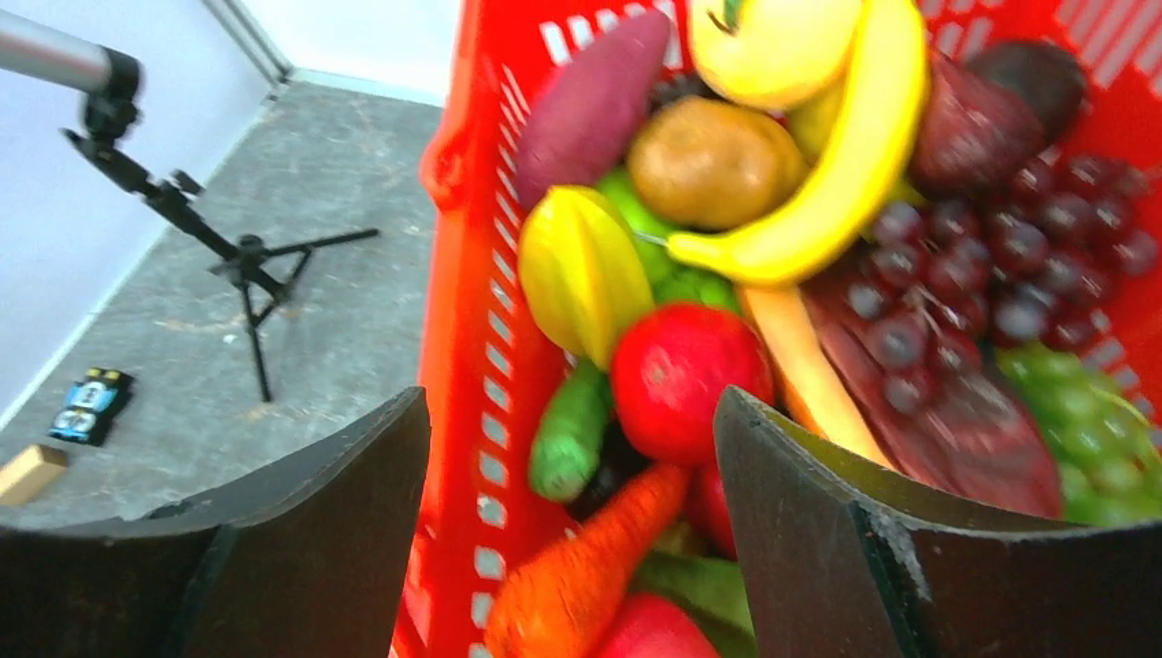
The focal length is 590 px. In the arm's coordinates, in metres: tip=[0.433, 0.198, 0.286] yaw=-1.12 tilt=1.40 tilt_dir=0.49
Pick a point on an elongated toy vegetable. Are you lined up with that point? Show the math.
Elongated toy vegetable: pixel (562, 592)
Going straight down, the gripper lands at: (633, 504)
Gap right in the picture ≈ -0.020 m
Gap up in the picture ≈ -0.038 m
Picture right, in the arm's axes = (cos(yaw), sin(yaw)) = (cos(-1.12), sin(-1.12)) = (0.436, -0.900)
Picture up, in the arm's axes = (-sin(yaw), cos(yaw)) = (0.900, 0.436)
Move = gap right * picture right + gap up * picture up = -0.020 * (0.436, -0.900) + (-0.038) * (0.900, 0.436) = (-0.043, 0.001) m
Target = tip + move = (0.433, 0.198) + (-0.043, 0.001) = (0.390, 0.199) m
Distance to move = sqrt((-0.043)^2 + 0.001^2) = 0.043 m
Lined up (within 0.02 m)? 0.043 >= 0.02, so no
